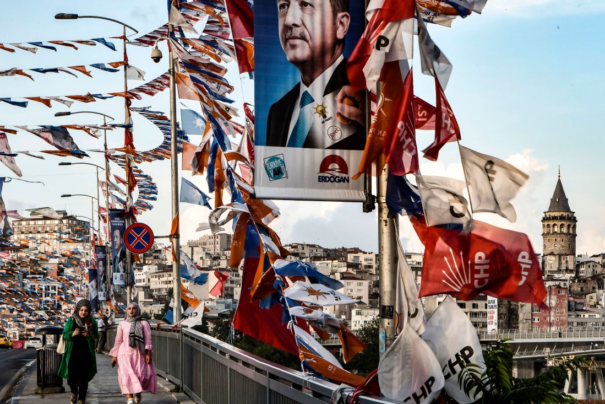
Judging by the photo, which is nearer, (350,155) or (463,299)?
(463,299)

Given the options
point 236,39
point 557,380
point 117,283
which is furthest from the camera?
point 117,283

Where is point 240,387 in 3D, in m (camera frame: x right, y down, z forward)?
(-0.67, 2.00, 10.71)

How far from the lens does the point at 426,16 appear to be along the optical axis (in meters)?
9.92

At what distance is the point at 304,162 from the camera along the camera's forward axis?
9905 millimetres

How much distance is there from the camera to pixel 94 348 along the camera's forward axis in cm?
1445

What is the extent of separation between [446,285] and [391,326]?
1.15m

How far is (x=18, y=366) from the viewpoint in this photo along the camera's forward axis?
31.0m

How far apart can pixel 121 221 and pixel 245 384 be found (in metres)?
22.8

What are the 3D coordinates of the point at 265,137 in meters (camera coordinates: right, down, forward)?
(-0.38, -0.66, 10.09)

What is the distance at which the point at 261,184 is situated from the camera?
33.2 ft

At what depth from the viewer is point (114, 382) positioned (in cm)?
1869

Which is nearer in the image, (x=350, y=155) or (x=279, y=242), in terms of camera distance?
(x=350, y=155)

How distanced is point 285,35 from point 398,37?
79.2 inches

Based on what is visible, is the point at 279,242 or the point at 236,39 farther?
the point at 279,242

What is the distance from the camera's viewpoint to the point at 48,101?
20892 mm

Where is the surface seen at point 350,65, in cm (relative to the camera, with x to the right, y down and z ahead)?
(44, -123, 895)

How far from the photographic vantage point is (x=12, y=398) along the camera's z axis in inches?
616

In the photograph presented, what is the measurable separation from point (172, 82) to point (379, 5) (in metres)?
18.0

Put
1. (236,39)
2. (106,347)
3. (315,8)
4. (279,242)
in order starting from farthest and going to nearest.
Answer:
(106,347) → (279,242) → (236,39) → (315,8)

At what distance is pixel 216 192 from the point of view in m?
16.8

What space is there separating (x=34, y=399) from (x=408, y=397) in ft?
31.9

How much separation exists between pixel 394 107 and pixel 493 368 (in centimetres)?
253
